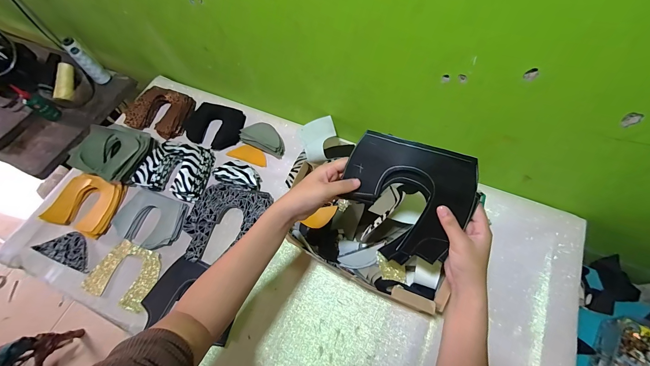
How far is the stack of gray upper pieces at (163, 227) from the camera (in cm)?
65.5
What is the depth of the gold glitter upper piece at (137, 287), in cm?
61.5
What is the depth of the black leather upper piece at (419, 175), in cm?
39.2
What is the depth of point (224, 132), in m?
0.749
